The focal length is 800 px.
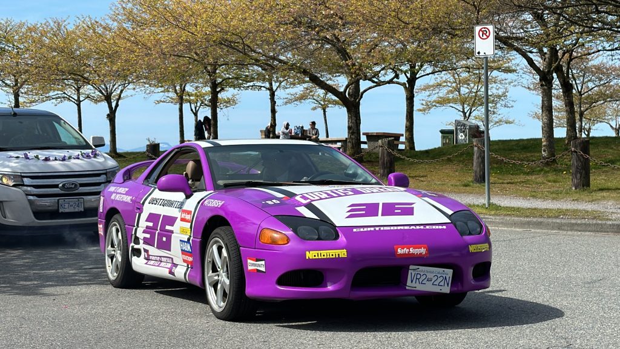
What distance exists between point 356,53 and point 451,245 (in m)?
22.4

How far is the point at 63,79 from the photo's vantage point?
3900cm

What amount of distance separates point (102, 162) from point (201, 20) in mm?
16180

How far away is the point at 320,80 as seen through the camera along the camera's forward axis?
28.6 meters

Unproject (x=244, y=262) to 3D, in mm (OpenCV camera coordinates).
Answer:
(-451, 607, 5559)

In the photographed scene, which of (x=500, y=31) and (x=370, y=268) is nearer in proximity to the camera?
(x=370, y=268)

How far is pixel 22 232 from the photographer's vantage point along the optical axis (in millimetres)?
10633

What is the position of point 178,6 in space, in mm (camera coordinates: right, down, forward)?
(-4698, -5972, 28594)

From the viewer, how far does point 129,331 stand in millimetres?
5598

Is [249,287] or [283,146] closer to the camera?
[249,287]

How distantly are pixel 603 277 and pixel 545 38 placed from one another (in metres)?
15.2

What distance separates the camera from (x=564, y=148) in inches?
1153

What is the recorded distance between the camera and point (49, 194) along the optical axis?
35.2ft

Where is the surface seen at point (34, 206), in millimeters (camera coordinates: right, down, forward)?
(-3637, 427, 10570)

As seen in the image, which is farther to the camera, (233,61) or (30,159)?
(233,61)

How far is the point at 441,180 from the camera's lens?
910 inches

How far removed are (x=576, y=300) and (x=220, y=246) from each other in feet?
9.71

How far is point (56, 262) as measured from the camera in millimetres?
9445

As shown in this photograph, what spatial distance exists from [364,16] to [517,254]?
14935 mm

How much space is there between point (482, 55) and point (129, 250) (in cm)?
800

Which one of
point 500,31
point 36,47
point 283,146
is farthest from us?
point 36,47

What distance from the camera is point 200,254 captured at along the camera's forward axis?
6172 millimetres

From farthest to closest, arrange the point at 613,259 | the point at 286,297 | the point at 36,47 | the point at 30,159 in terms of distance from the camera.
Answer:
the point at 36,47, the point at 30,159, the point at 613,259, the point at 286,297
